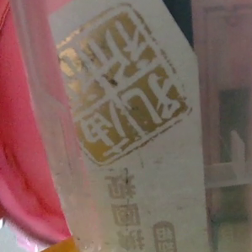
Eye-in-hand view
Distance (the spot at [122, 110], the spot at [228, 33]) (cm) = 2.6
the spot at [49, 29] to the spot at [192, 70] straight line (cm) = 2.8
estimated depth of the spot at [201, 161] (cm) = 6.9
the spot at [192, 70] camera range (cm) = 6.5
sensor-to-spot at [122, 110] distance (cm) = 6.7
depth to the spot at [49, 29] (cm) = 6.6
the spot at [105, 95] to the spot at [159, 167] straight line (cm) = 1.9
